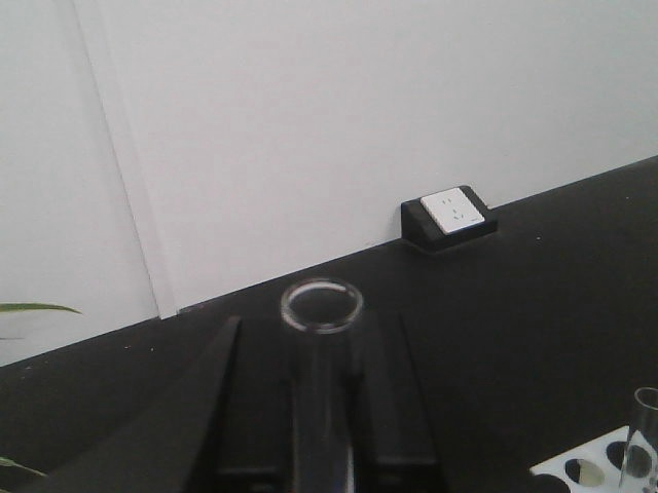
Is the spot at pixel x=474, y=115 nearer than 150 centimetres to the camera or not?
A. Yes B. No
A
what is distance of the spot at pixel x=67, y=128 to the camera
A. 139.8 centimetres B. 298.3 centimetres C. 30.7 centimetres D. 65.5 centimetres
D
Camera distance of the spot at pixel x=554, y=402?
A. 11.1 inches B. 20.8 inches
B
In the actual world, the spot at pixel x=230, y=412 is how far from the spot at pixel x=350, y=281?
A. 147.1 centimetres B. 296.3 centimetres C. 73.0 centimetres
C
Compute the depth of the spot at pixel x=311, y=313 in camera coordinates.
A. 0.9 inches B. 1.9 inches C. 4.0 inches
C
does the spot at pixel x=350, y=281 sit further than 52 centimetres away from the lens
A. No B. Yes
B
